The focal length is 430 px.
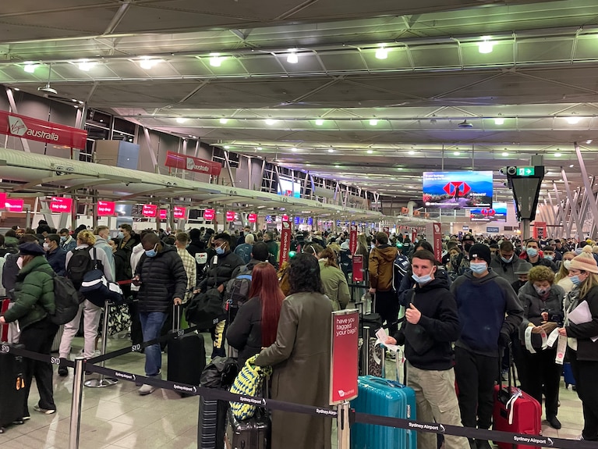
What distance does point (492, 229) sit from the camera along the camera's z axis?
54831mm

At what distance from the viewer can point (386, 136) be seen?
19.6 metres

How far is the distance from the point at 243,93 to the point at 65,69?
18.2ft

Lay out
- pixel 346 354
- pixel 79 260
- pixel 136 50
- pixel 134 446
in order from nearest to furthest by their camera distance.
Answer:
pixel 346 354 → pixel 134 446 → pixel 79 260 → pixel 136 50

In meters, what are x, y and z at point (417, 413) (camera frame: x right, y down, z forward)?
(0.92, 1.46, 3.34)

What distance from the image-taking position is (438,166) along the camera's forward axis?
93.7ft

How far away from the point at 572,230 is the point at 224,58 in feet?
154

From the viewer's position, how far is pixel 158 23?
29.6ft

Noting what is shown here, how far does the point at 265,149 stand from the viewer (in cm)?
2611

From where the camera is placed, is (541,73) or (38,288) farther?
(541,73)

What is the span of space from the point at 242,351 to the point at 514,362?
315 cm

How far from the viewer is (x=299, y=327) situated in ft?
9.34

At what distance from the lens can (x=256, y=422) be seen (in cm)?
289

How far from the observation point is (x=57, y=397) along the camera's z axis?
489 centimetres

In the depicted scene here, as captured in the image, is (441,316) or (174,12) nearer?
(441,316)

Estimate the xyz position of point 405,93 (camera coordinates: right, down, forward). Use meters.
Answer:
(3.29, -4.03, 13.25)

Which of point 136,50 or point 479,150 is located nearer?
point 136,50

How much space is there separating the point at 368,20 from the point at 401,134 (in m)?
9.95

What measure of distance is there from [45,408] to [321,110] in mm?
15003

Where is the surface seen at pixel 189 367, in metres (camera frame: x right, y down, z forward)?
(-1.26, 1.63, 4.99)

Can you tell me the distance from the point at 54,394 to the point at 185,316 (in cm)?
212

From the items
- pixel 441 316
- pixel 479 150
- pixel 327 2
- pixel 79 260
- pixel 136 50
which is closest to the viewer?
pixel 441 316

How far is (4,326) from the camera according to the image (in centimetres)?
563
